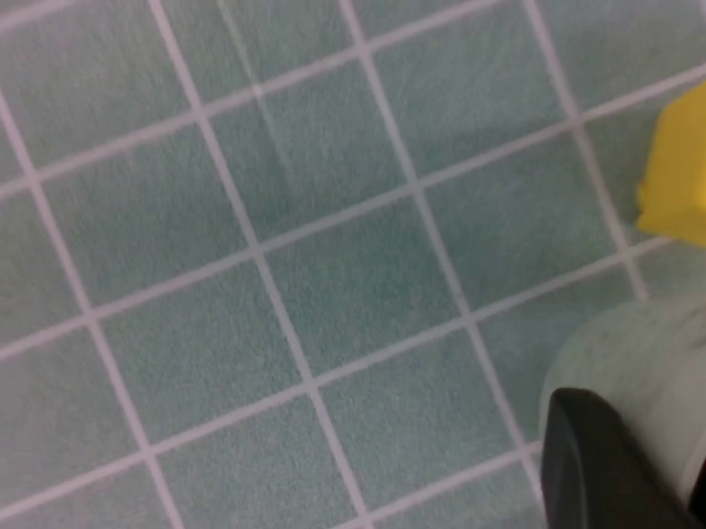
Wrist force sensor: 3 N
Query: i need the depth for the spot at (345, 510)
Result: Depth: 8 inches.
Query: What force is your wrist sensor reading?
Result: My wrist force sensor is reading 3 N.
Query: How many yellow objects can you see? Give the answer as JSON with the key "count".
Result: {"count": 1}
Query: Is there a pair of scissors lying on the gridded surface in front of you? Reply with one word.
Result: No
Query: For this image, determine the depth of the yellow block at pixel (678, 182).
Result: It's roughly 7 inches from the lens.
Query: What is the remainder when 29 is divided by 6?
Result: The remainder when 29 is divided by 6 is 5.
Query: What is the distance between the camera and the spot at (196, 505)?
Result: It's roughly 8 inches from the lens.
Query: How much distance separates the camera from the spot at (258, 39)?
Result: Roughly 8 inches from the viewpoint.
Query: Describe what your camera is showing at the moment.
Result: A green-grey surface with a grid of pale pinkish lines fills most of the view. A yellow object is partly visible at the right edge, and below it is a pale, rounded object. Something dark, probably part of the gripper, is at the bottom right.
